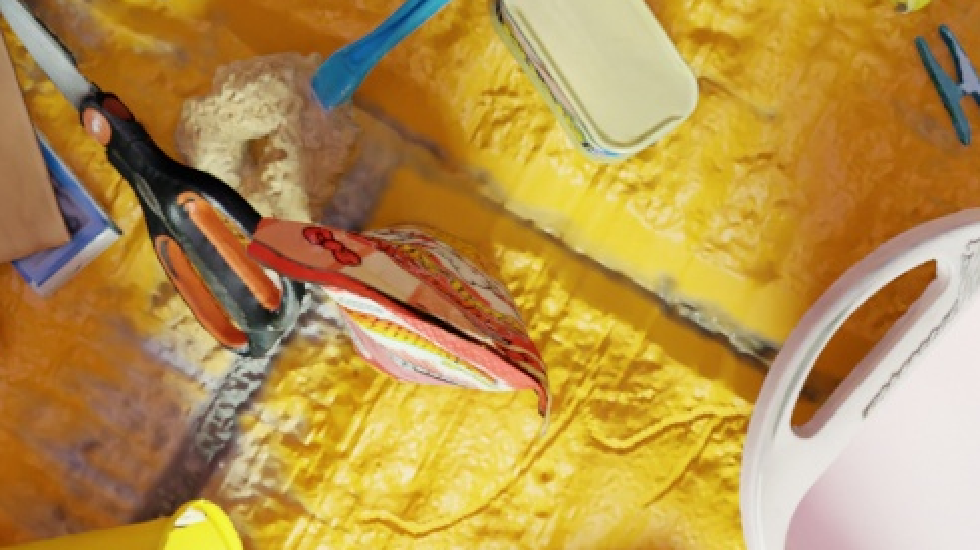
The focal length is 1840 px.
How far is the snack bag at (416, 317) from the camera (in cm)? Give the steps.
Opposite edges: (267, 218), (545, 415)
True size ~ 13.9 cm
Size in the image = sqrt((545 - 267)**2 + (415 - 218)**2) = 341 px
Distance from the camera = focal length * true size / size in the image = 1840 * 13.9 / 341 = 75.0 cm
